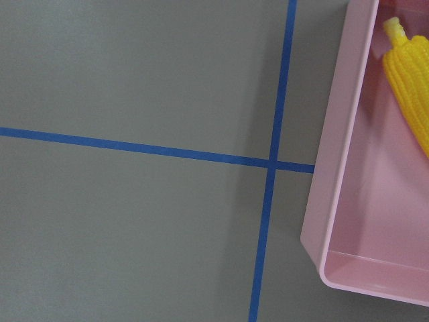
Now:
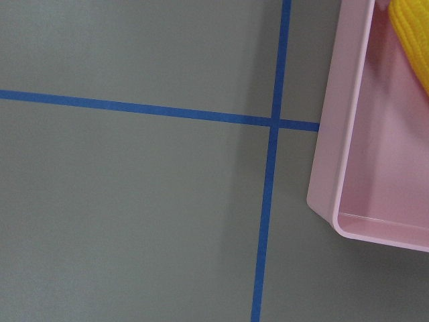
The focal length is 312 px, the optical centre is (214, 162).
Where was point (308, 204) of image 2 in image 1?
[301, 242]
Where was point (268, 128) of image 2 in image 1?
[266, 169]
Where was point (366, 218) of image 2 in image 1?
[357, 256]
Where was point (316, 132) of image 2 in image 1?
[310, 174]
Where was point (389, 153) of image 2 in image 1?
[379, 195]
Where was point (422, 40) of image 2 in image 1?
[413, 94]
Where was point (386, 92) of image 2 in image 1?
[378, 137]
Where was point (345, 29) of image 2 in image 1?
[340, 82]
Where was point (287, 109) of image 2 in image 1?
[284, 151]
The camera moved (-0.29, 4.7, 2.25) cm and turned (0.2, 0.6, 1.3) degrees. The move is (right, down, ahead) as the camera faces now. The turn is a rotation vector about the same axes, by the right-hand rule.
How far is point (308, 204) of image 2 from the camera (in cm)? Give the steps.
Match in image 1: (301, 242)
Lens distortion: small
With the camera's turn undone = (301, 242) rotated by (-0.2, -0.6, -1.3) degrees = (299, 241)
Disparity in y = 241 − 204 = 37 px
Pixels from centre = 241 − 162 = 79 px
Depth = (focal length × move down − pixels from centre × move ahead) ÷ disparity = (312 × 4.7 − 79 × 2.25) ÷ 37 = (1466.4 − 177.75) ÷ 37 = 1288.65 ÷ 37 = 34.8 cm
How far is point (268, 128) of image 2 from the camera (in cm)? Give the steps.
Match in image 1: (266, 169)
Lens distortion: small
With the camera's turn undone = (266, 169) rotated by (-0.2, -0.6, -1.3) degrees = (263, 169)
Disparity in y = 169 − 128 = 41 px
Pixels from centre = 169 − 162 = 7 px
Depth = (focal length × move down − pixels from centre × move ahead) ÷ disparity = (312 × 4.7 − 7 × 2.25) ÷ 41 = (1466.4 − 15.75) ÷ 41 = 1450.65 ÷ 41 = 35.4 cm
